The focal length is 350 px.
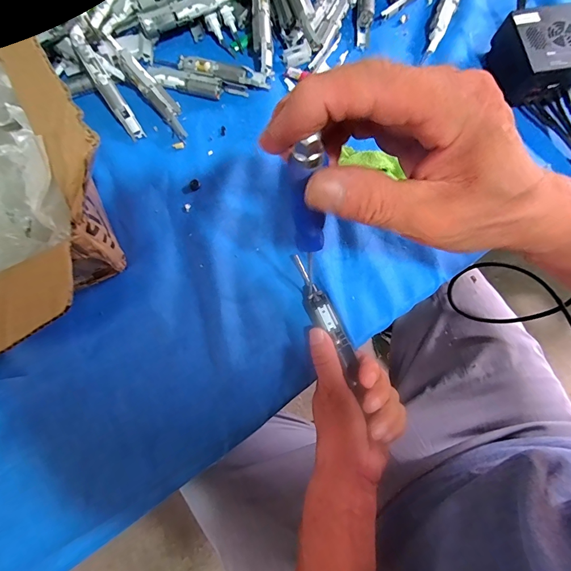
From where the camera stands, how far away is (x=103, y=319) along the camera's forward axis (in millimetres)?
327

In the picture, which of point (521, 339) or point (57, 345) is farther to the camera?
point (521, 339)

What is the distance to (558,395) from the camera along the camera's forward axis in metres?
0.404

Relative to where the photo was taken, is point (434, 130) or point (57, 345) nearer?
point (434, 130)

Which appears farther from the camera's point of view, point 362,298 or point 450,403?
point 450,403

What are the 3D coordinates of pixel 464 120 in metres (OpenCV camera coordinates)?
(0.066, -0.061, 0.130)

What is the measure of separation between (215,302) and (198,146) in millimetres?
174

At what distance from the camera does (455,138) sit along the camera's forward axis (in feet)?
0.441

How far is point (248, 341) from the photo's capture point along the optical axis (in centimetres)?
33.0

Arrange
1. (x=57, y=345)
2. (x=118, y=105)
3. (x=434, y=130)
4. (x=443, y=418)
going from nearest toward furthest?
(x=434, y=130) → (x=57, y=345) → (x=118, y=105) → (x=443, y=418)

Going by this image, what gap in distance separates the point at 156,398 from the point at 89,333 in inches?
3.40

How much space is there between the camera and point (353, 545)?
273 mm

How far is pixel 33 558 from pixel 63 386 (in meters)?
0.137

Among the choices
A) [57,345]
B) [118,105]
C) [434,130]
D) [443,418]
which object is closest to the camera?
[434,130]

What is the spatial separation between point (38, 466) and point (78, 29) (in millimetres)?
419

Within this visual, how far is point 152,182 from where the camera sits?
1.202 ft

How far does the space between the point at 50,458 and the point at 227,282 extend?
21.7cm

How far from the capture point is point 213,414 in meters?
0.318

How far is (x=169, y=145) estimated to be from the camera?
1.239 ft

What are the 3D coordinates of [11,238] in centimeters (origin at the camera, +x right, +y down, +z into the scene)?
(-25.2, -4.3, 32.3)

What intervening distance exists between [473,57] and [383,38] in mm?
103

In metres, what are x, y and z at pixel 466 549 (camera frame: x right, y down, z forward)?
(0.139, 0.202, 0.269)

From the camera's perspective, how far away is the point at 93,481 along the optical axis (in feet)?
0.989
